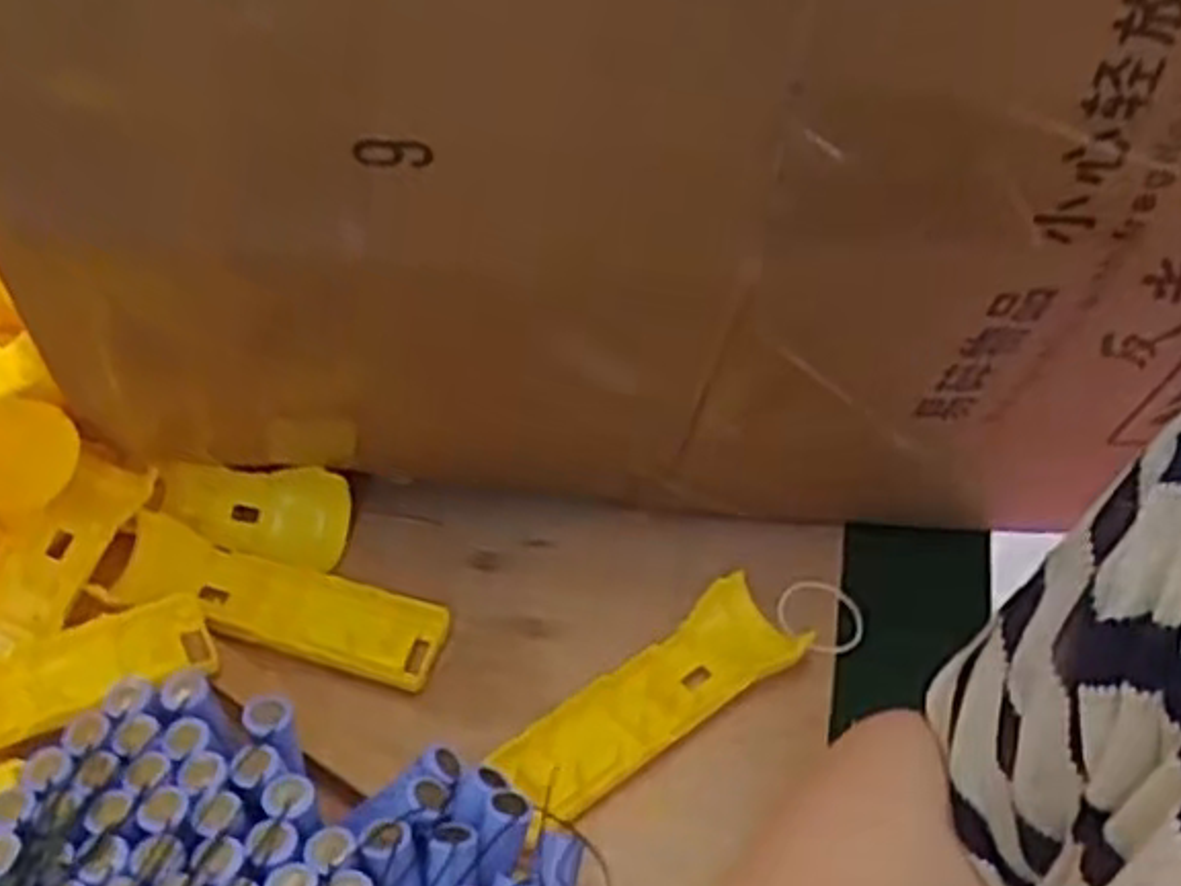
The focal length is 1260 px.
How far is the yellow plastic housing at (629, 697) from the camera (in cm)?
56.2
